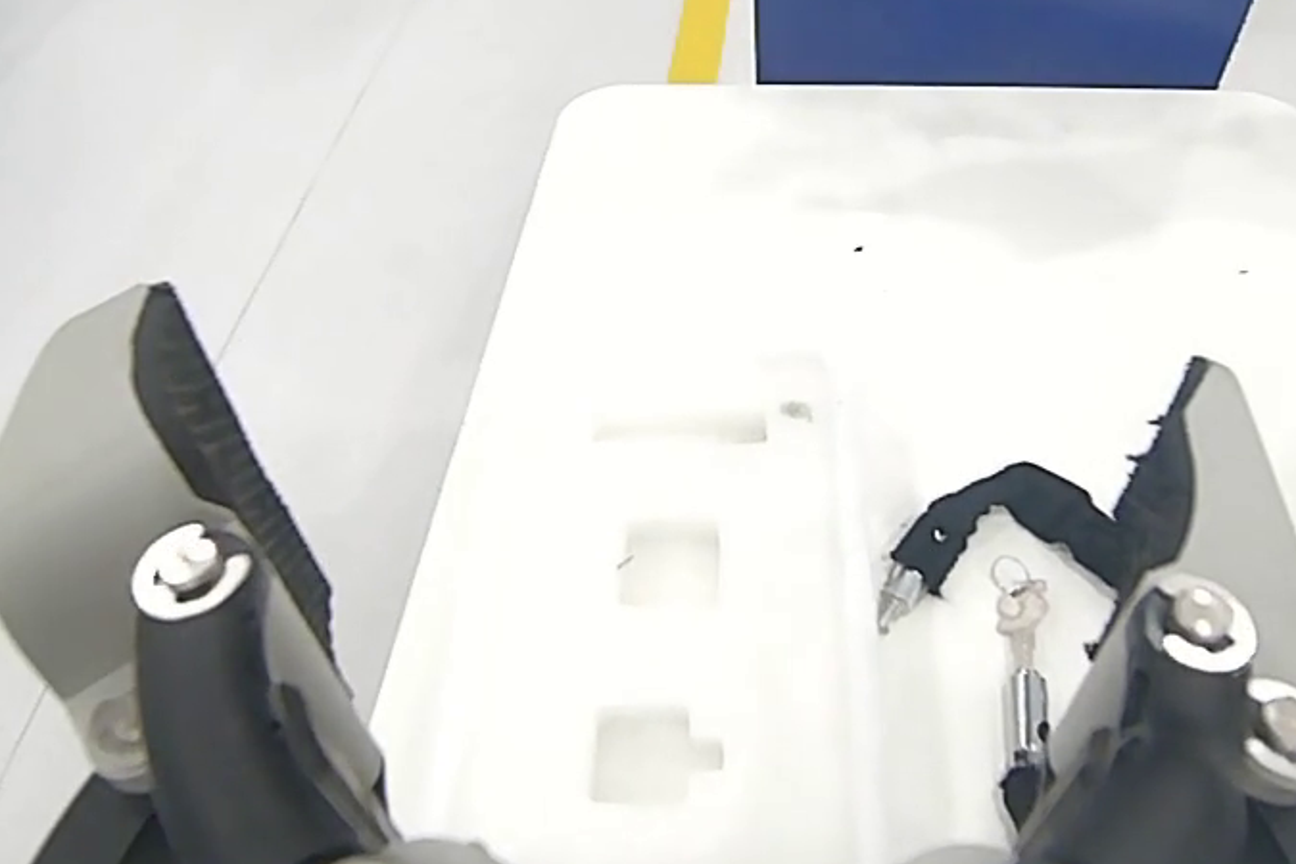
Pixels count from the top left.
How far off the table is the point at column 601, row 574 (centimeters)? 2.9 cm
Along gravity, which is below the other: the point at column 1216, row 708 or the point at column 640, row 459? the point at column 640, row 459
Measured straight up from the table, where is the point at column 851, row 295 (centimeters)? 0.0 cm
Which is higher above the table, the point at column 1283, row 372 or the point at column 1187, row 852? the point at column 1187, row 852
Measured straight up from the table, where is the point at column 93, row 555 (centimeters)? 38.1 cm
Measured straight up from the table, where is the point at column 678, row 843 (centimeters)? 3.0 cm
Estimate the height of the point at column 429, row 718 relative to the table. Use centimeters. 3.1 cm
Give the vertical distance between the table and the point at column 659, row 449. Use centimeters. 2.9 cm
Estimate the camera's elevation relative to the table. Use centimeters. 45.3 cm
